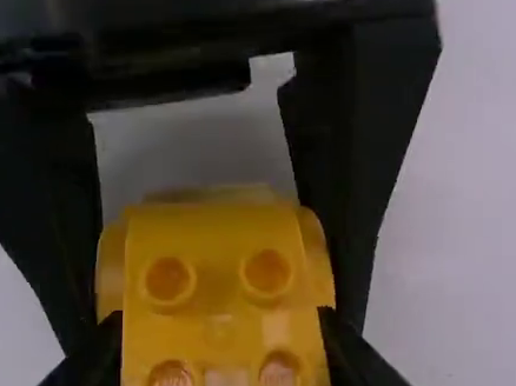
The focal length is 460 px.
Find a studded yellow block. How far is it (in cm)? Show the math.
Position in the image: (217, 279)
Endpoints: (123, 324), (316, 315)
Size in pixels = sqrt((316 - 123)**2 + (324 - 315)**2) = 193 px
True size ~ 3.2 cm
Depth = focal length * true size / size in pixels = 460 * 3.2 / 193 = 7.6 cm
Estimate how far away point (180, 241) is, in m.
0.083
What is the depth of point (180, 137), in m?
0.171
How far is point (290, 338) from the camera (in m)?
0.075
